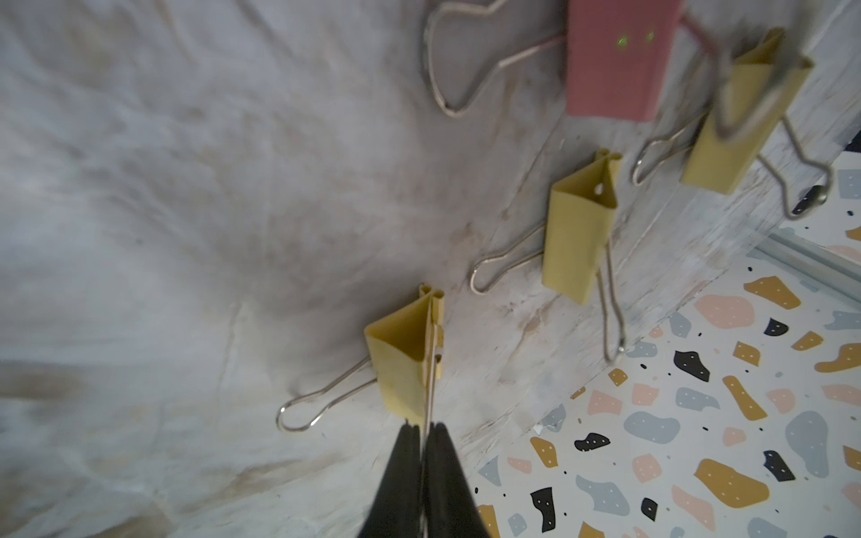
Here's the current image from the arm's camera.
Working left-to-right across the frame, which of the yellow clip at (399, 363) and the pink clip at (614, 60) gets handled last, the pink clip at (614, 60) or the yellow clip at (399, 363)? Answer: The pink clip.
Suppose the pink clip at (614, 60) slid a tiny bit right within the picture. Would its on-screen distance from the yellow clip at (399, 363) grow? Answer: Yes.
